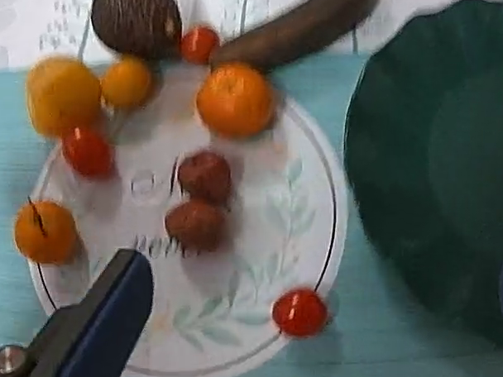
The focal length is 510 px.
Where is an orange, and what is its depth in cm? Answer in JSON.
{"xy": [234, 102], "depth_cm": 28.9}
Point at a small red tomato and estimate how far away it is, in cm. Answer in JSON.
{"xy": [87, 154], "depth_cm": 28.1}
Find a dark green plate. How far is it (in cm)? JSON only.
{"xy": [500, 127], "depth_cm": 30.7}
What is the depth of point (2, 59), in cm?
35.2
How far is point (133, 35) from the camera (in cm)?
30.7
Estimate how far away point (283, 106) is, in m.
0.325
